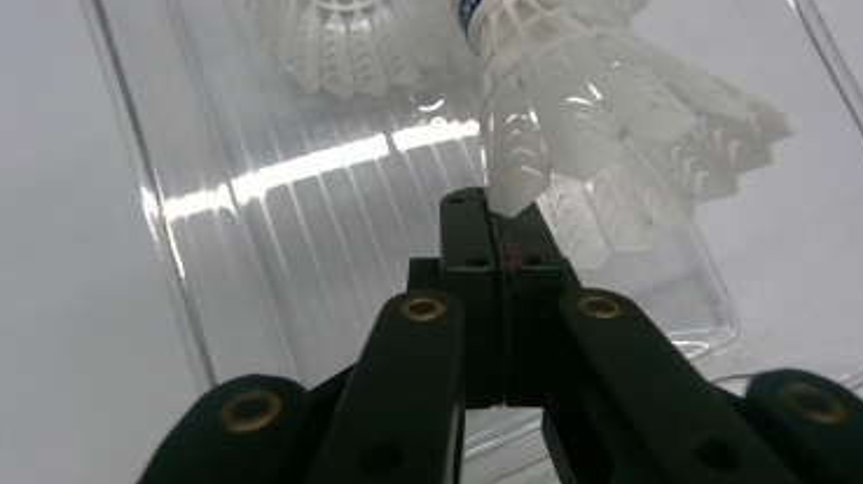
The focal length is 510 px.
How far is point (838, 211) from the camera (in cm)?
20.2
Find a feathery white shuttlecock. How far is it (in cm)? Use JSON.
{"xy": [354, 33], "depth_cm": 18.3}
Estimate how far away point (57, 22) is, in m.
0.176
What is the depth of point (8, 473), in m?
0.150
